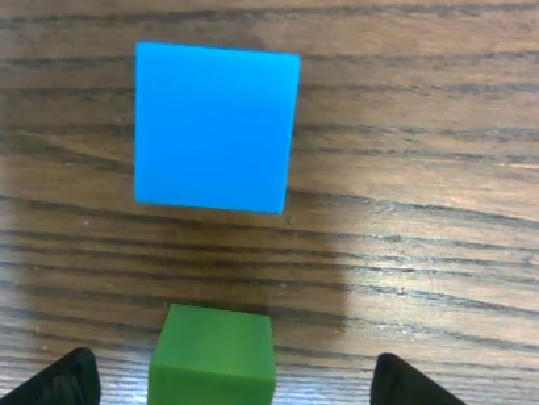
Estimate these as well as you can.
**Question:** how much to nudge the hand left or right for the blue cube seen at x=213, y=128
In centimetres, please.
**Answer:** Left by 0.3 cm

**Question:** How far across, left or right, is the green cube seen at x=212, y=392 from the jaws? In centimetres, please.
**Answer:** Left by 0.4 cm

**Question:** What vertical jog, in the gripper's frame, puts the fingertips in line with the blue cube seen at x=213, y=128? In centimetres, please.
**Answer:** Up by 5.6 cm

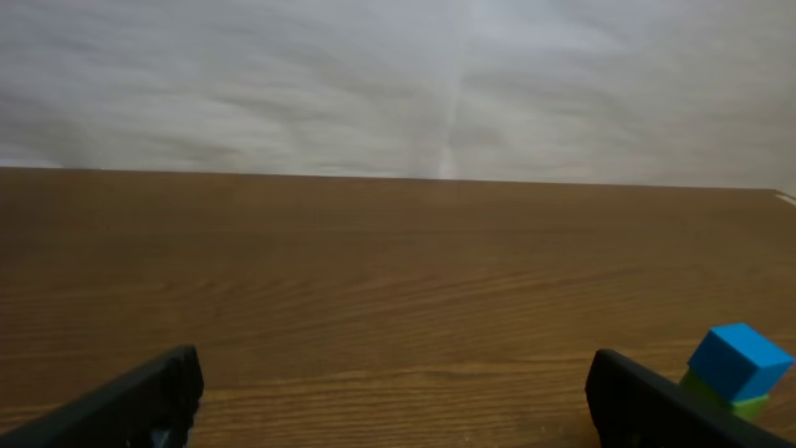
**Question:** how much to nudge the hand left or right for the blue cube
In centimetres, please.
**Answer:** Right by 16.6 cm

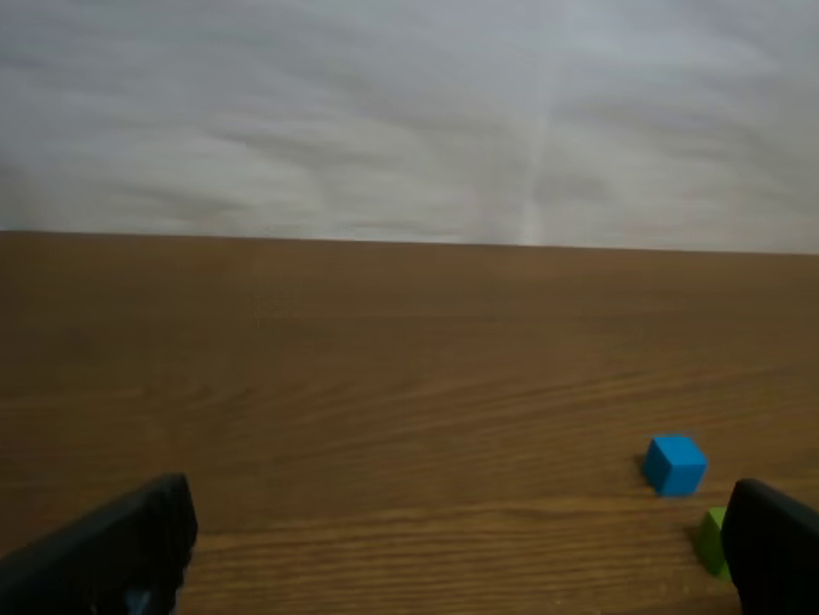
**Question:** how much to nudge the hand left or right for the blue cube seen at x=678, y=462
In centimetres, please.
**Answer:** Right by 12.7 cm

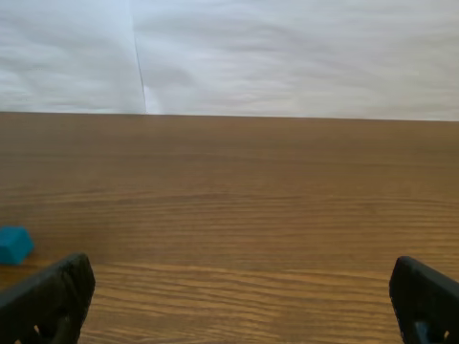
**Question:** how much to nudge the hand left or right for the blue cube seen at x=10, y=245
In centimetres, please.
**Answer:** Left by 23.0 cm

